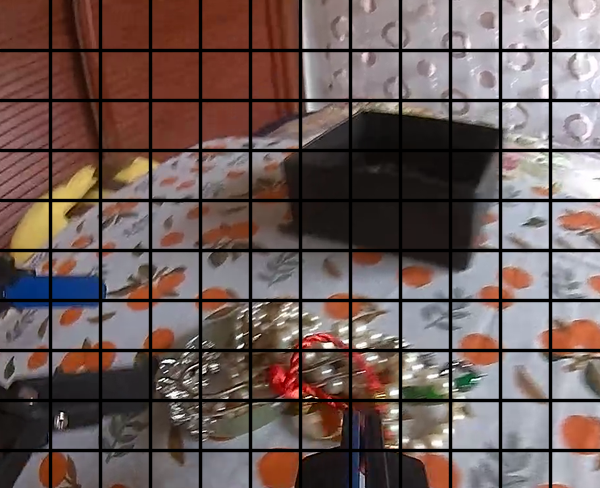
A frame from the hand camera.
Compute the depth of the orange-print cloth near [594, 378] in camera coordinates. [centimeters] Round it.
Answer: 15 cm
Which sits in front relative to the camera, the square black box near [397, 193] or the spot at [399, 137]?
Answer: the square black box near [397, 193]
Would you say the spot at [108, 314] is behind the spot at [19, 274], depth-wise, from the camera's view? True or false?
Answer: true
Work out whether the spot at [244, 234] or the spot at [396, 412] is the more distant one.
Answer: the spot at [244, 234]
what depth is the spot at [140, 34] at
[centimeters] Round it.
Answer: 88 cm
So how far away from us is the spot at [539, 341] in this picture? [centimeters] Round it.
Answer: 18 cm
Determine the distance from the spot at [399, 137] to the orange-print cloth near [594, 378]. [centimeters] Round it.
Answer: 25 cm
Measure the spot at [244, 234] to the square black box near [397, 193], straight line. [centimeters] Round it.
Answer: 12 cm
